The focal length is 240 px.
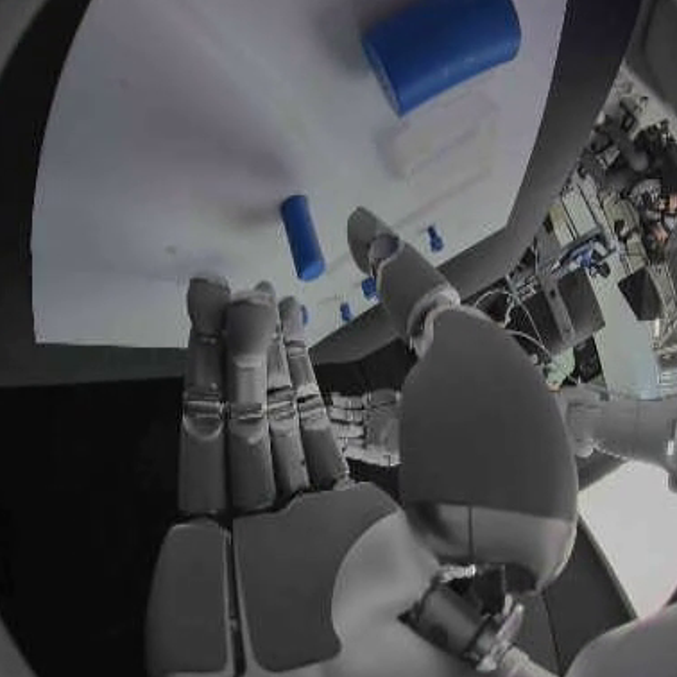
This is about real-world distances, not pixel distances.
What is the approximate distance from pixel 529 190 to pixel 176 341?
1.445ft

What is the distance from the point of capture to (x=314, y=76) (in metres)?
0.081

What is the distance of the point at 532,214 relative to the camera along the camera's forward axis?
0.953ft

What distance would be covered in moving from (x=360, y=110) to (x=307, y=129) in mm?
29

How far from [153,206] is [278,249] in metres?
0.094

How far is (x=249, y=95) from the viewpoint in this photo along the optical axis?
77mm

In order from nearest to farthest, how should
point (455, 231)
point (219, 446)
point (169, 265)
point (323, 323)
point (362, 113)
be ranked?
1. point (219, 446)
2. point (362, 113)
3. point (169, 265)
4. point (455, 231)
5. point (323, 323)

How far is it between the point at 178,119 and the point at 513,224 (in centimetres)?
41.9

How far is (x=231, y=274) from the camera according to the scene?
0.173 m

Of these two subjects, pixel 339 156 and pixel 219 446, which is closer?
pixel 219 446

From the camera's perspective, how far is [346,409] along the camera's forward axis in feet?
1.192

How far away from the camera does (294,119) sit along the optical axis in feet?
0.315

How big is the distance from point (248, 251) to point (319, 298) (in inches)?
5.01

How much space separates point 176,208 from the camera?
0.102 m

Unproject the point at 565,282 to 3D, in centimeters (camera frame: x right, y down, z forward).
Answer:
(123.7, -26.0, 94.9)

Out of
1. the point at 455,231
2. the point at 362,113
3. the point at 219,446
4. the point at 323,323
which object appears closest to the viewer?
the point at 219,446

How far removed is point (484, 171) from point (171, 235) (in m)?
0.239

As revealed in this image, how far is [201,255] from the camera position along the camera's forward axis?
14.0cm

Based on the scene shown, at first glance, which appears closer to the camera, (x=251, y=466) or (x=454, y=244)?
(x=251, y=466)

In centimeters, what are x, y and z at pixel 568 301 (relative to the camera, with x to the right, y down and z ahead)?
(122.4, -16.7, 92.0)

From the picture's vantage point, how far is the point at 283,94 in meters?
0.083

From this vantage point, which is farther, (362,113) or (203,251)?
(203,251)

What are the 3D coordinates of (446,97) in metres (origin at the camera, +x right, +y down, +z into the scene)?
(0.060, -0.112, 0.104)
